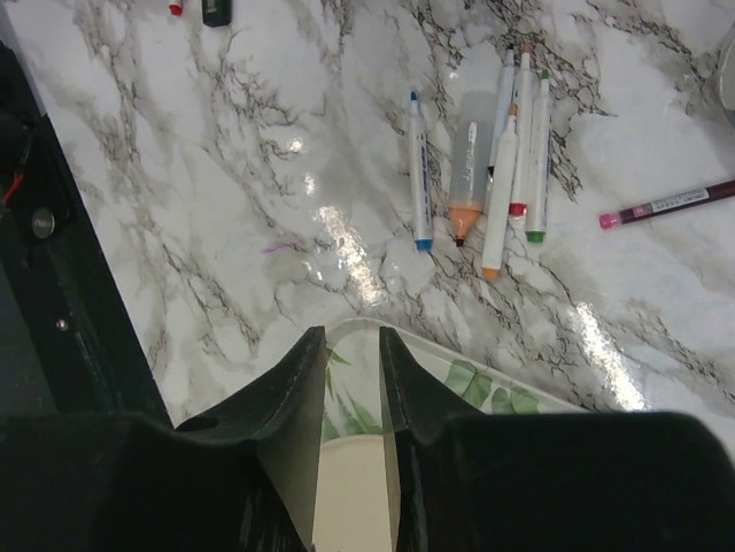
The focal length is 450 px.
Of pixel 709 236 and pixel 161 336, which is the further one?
pixel 161 336

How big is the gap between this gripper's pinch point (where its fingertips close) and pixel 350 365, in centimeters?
19.8

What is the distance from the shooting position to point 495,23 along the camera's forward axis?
1.004 feet

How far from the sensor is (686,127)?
0.896 ft

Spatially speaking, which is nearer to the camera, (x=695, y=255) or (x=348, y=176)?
(x=695, y=255)

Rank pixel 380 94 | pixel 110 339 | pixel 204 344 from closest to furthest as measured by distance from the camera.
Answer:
1. pixel 380 94
2. pixel 204 344
3. pixel 110 339

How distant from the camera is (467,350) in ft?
1.044

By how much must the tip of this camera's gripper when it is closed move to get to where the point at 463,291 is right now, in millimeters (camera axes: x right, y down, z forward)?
(71, -10, 169)

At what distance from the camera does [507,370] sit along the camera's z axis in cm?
31.0

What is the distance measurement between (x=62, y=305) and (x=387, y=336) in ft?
1.416

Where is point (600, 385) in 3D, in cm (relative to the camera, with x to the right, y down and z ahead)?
(15.0, 7.0, 29.2)

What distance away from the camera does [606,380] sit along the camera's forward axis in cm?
29.1

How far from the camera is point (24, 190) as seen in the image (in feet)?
1.455

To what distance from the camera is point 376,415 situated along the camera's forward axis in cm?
33.5

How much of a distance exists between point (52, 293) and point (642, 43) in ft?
1.761

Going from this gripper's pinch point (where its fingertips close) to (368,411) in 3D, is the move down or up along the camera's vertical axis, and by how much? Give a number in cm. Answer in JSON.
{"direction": "down", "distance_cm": 7.9}

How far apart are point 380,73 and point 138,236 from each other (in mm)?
258

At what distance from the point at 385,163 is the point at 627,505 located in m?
0.320

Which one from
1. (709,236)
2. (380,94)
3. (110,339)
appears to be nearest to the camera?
(709,236)

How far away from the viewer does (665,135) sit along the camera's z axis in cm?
27.7

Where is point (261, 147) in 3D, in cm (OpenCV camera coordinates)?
(-8.9, -10.6, 36.6)

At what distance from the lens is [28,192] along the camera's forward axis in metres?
0.442

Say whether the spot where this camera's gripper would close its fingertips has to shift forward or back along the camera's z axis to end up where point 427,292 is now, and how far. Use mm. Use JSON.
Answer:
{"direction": "forward", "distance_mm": 177}

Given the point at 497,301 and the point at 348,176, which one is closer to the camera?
the point at 497,301

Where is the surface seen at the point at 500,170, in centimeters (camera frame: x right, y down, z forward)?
(8.4, -7.0, 29.2)

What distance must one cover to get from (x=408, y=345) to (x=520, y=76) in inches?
7.76
